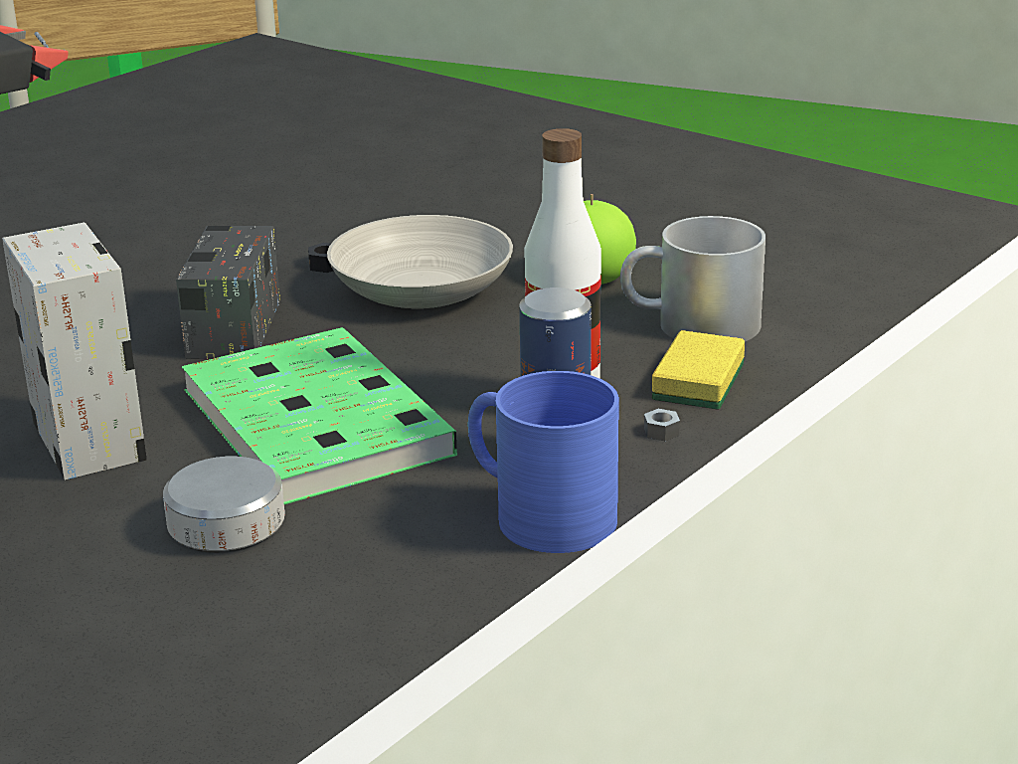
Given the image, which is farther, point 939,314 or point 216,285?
point 216,285

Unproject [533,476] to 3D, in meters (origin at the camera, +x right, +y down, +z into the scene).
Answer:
(0.017, 0.065, 1.163)

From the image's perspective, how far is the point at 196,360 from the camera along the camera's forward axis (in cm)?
147.0

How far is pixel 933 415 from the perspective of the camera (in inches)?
37.00

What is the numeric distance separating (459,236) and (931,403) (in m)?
0.777

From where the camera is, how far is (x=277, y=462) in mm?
1264

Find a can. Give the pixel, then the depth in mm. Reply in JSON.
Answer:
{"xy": [224, 504], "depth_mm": 1186}

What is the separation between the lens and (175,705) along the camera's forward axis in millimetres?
1042

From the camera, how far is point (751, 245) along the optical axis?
1502mm

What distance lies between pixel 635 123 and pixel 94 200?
0.639 metres

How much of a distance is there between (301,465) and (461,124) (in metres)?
0.855

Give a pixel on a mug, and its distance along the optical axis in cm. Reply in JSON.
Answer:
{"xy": [553, 462], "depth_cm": 115.3}

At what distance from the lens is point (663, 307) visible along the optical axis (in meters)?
1.495

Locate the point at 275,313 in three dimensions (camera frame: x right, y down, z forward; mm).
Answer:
(-215, -63, 1553)

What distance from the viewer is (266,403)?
53.06 inches

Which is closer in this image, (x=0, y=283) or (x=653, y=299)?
(x=653, y=299)

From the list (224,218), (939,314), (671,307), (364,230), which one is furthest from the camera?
(224,218)

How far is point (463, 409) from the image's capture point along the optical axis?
1380 mm

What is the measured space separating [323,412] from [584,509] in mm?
262
